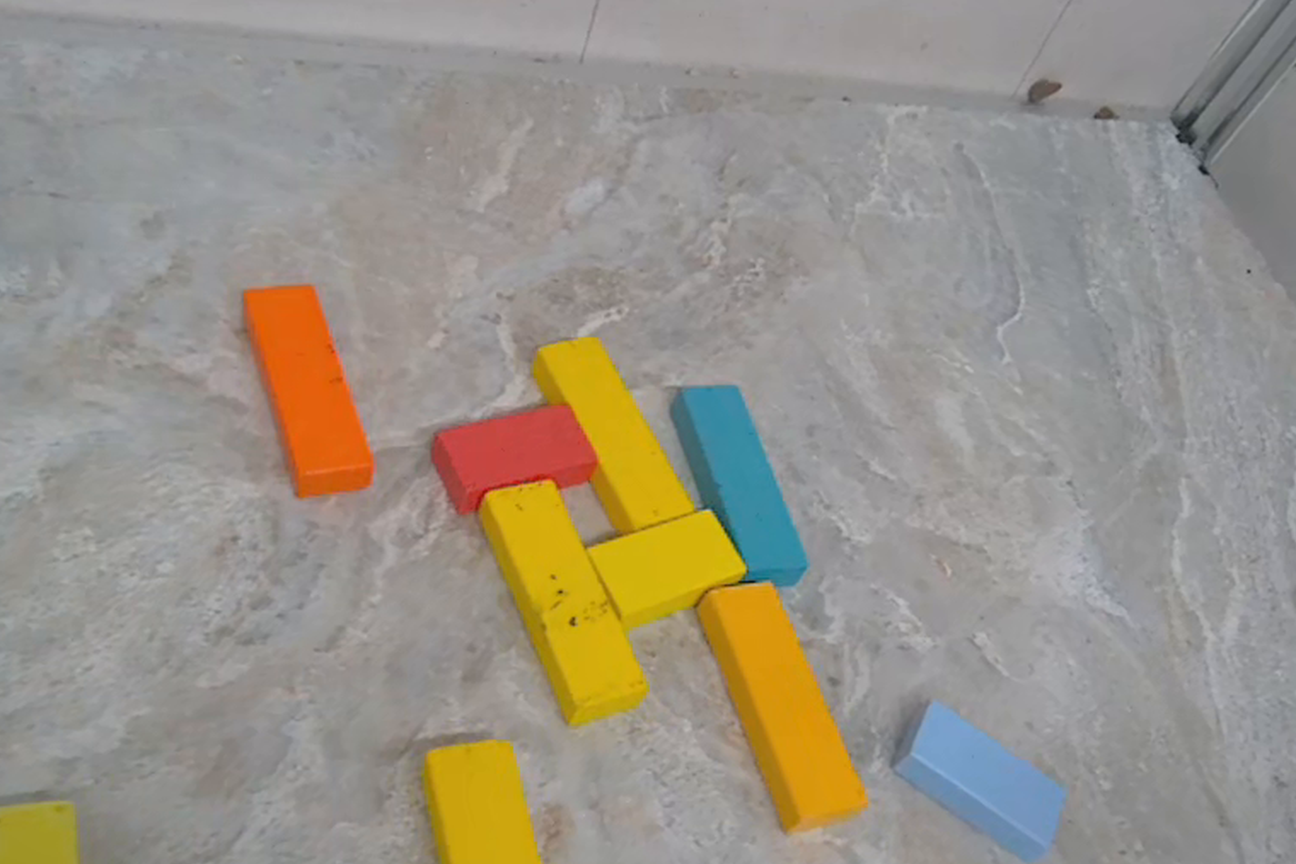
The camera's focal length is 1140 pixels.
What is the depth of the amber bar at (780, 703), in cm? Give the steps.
Real span ~ 8.9 cm
Edge pixels: (733, 586), (830, 823)
Span in pixels = sqrt((830 - 733)**2 + (823 - 586)**2) = 256 px
Depth = focal length * real span / span in pixels = 1140 * 8.9 / 256 = 39.6 cm
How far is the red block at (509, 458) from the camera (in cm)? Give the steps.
Real span ~ 6.1 cm
Edge pixels: (441, 476), (586, 438)
Span in pixels = sqrt((586 - 441)**2 + (476 - 438)**2) = 150 px
Depth = focal length * real span / span in pixels = 1140 * 6.1 / 150 = 46.4 cm
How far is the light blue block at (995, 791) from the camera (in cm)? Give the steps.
Real span ~ 6.5 cm
Edge pixels: (905, 730), (1056, 833)
Span in pixels = sqrt((1056 - 905)**2 + (833 - 730)**2) = 183 px
Depth = focal length * real span / span in pixels = 1140 * 6.5 / 183 = 40.5 cm
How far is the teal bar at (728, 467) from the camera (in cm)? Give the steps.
Real span ~ 9.1 cm
Edge pixels: (697, 388), (776, 586)
Span in pixels = sqrt((776 - 697)**2 + (586 - 388)**2) = 213 px
Depth = focal length * real span / span in pixels = 1140 * 9.1 / 213 = 48.7 cm
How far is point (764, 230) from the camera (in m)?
0.573
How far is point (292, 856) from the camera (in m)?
0.352
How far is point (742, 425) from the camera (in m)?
0.482
